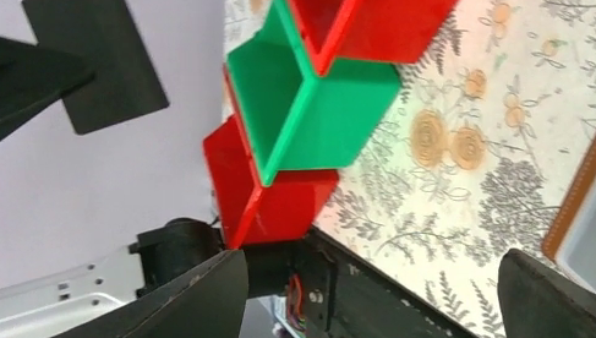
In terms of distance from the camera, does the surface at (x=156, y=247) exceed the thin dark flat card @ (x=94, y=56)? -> Yes
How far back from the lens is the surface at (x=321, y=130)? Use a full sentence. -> By my estimate, the surface at (x=321, y=130) is 15.6in from the camera.
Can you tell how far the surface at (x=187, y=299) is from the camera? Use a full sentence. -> The surface at (x=187, y=299) has a depth from the camera of 4.2in.
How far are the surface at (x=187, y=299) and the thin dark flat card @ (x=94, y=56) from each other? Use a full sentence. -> The distance separating the surface at (x=187, y=299) and the thin dark flat card @ (x=94, y=56) is roughly 9.9in.
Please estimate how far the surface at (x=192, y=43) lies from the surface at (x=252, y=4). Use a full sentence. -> As the crow flies, the surface at (x=192, y=43) to the surface at (x=252, y=4) is 5.7in.
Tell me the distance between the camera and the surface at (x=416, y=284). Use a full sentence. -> Looking through the camera, the surface at (x=416, y=284) is about 14.9in away.
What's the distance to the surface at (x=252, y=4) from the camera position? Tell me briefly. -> The surface at (x=252, y=4) appears at a camera distance of 26.1in.
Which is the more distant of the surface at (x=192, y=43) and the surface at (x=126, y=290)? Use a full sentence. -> Checking the surface at (x=192, y=43) against the surface at (x=126, y=290), the farther from the camera turns out to be the surface at (x=192, y=43).
